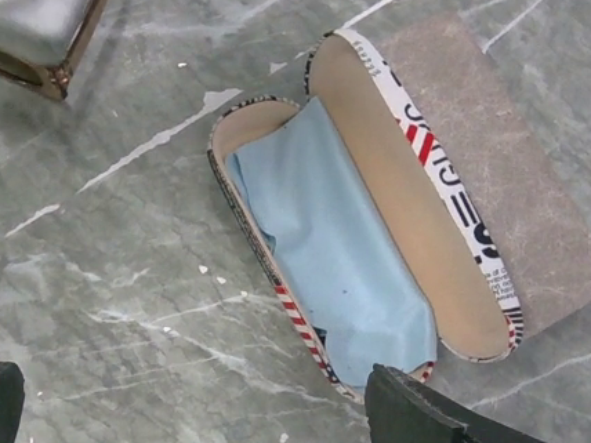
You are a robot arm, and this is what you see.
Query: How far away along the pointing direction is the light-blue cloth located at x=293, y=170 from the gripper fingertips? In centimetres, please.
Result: 15.7 cm.
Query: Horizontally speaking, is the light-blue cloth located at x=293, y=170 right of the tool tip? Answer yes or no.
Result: Yes.
